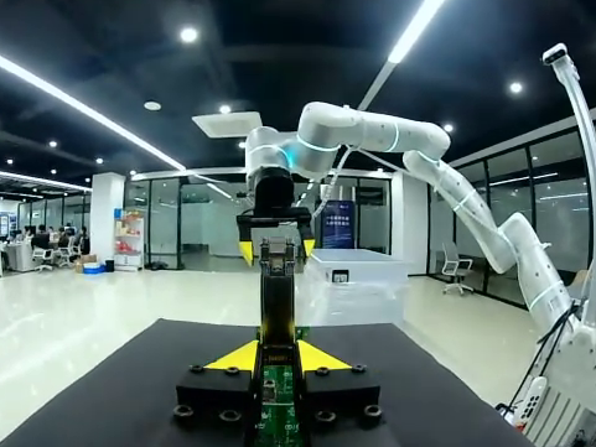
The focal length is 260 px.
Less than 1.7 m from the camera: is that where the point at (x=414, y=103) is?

no

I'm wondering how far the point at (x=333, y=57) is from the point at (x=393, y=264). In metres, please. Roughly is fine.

2.2 m

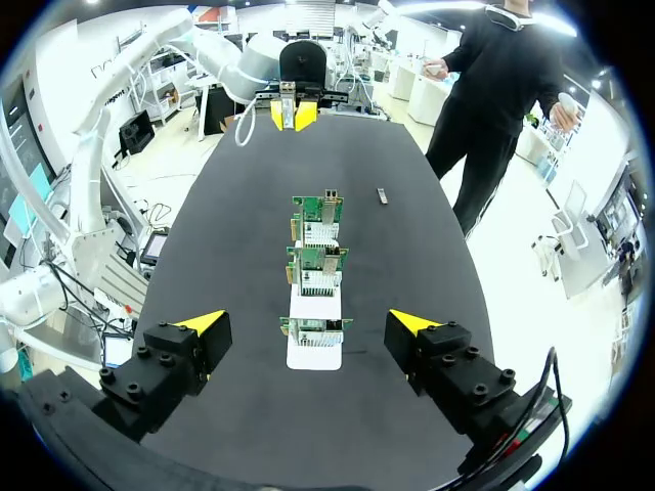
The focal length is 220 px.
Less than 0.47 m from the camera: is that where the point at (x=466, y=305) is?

yes

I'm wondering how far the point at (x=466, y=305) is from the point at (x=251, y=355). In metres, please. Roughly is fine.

0.4 m

